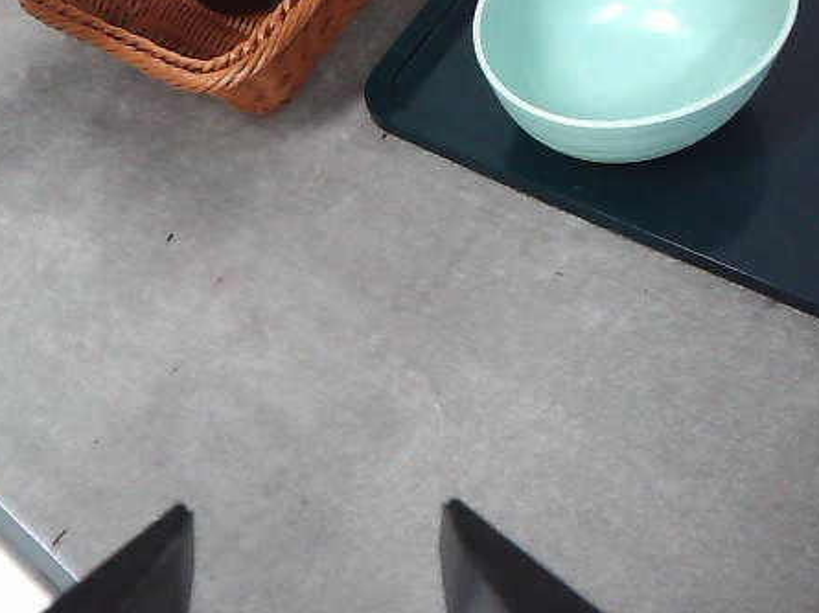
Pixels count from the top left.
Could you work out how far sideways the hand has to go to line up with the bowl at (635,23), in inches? right: 5.8 in
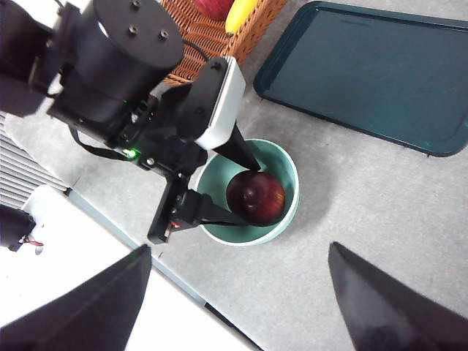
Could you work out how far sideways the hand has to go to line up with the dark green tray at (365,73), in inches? right: 6.0 in
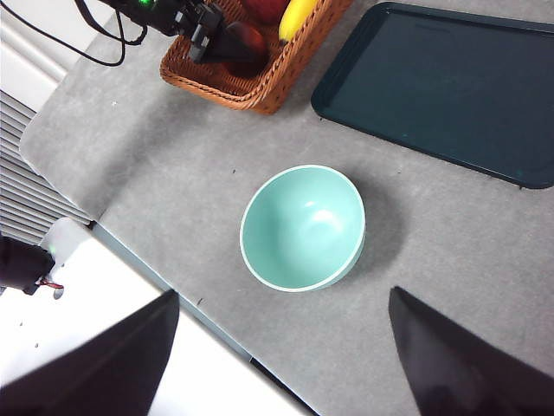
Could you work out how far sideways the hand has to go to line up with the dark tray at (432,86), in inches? right: 6.0 in
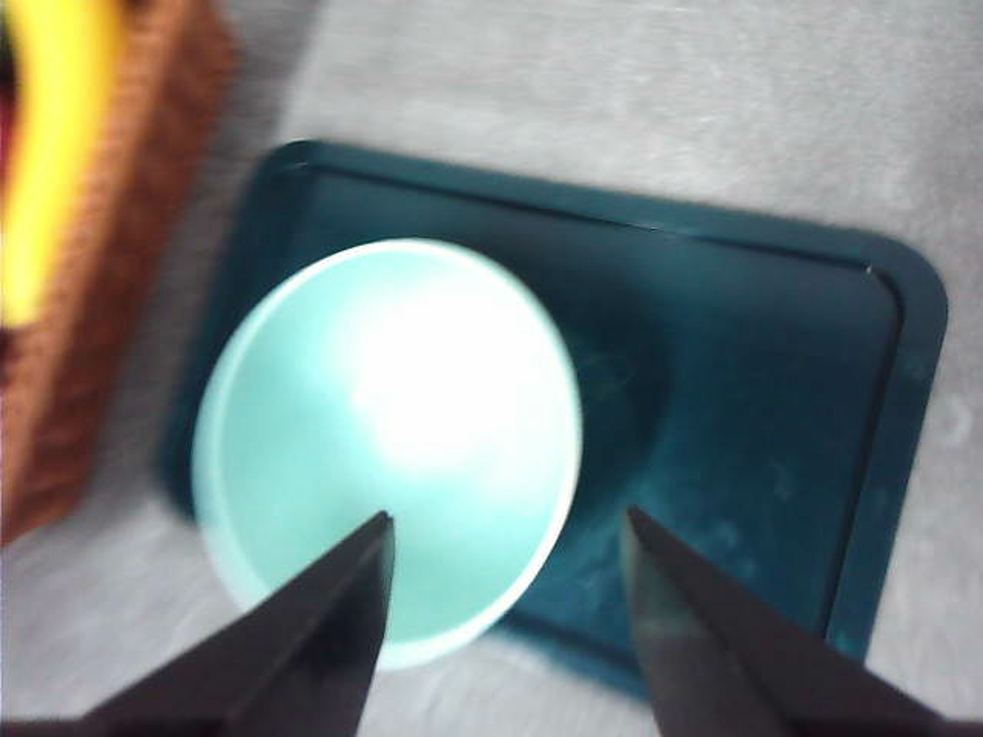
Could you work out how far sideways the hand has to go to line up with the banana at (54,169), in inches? left: 6.9 in
